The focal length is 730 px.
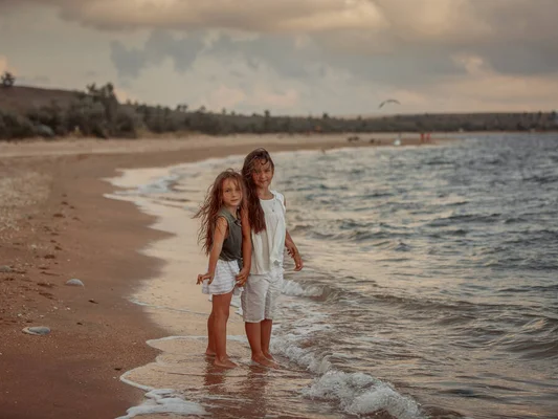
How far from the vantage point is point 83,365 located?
553 cm

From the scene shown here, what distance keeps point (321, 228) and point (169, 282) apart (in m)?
7.61

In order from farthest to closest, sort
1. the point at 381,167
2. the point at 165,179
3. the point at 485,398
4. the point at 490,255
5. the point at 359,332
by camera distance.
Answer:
the point at 381,167 > the point at 165,179 > the point at 490,255 > the point at 359,332 > the point at 485,398

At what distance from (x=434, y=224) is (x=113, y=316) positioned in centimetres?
1250

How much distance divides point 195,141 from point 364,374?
61.8m

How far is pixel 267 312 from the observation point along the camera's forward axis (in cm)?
629

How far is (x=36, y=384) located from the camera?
4916 millimetres

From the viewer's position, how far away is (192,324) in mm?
7497

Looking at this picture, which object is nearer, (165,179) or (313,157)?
(165,179)

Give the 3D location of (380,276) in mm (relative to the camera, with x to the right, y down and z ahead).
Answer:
(1520, 995, 11005)

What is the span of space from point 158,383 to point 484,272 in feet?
24.4

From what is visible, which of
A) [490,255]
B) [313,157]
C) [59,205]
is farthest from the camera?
[313,157]

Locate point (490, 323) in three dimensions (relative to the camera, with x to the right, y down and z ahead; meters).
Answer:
(2.35, 1.26, 8.16)

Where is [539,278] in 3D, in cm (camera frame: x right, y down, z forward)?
(401, 105, 1130)

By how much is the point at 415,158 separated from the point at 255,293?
6010cm

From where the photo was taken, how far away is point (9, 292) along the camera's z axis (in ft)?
24.2

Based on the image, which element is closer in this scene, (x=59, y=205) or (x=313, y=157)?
(x=59, y=205)

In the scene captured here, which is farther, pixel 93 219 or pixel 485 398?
pixel 93 219

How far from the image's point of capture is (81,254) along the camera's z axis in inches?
410

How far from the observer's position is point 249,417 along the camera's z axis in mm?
4870

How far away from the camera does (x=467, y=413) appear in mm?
5239

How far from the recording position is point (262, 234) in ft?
20.0

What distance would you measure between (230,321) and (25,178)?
18019 millimetres
